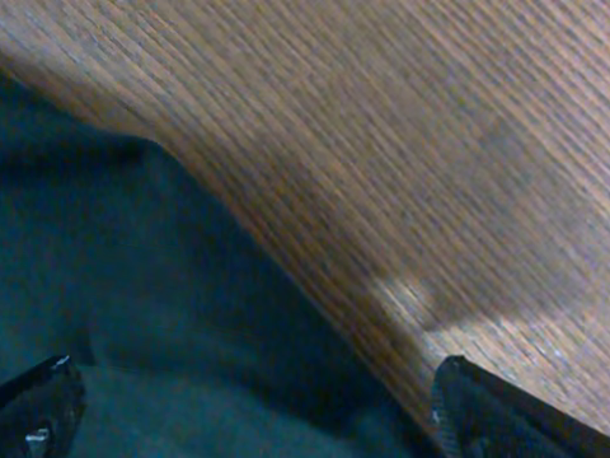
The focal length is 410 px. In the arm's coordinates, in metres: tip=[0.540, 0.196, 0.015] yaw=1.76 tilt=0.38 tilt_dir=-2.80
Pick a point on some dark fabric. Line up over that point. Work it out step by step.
Dark fabric: at (46, 246)
Spot straight below the gripper: (259, 351)
Error right in the image ≈ -0.061 m
Error up in the image ≈ 0.028 m
Image right, in the arm's axes = (cos(yaw), sin(yaw)) = (cos(1.76), sin(1.76)) = (-0.188, 0.982)
Image up, in the arm's axes = (-sin(yaw), cos(yaw)) = (-0.982, -0.188)
Move = error right * image right + error up * image up = -0.061 * (-0.188, 0.982) + 0.028 * (-0.982, -0.188) = (-0.016, -0.065) m
Target = tip + move = (0.540, 0.196) + (-0.016, -0.065) = (0.524, 0.131) m
Length of the move = sqrt((-0.016)^2 + (-0.065)^2) = 0.067 m
Lined up before moving (within 0.02 m)? 0.067 >= 0.02, so no
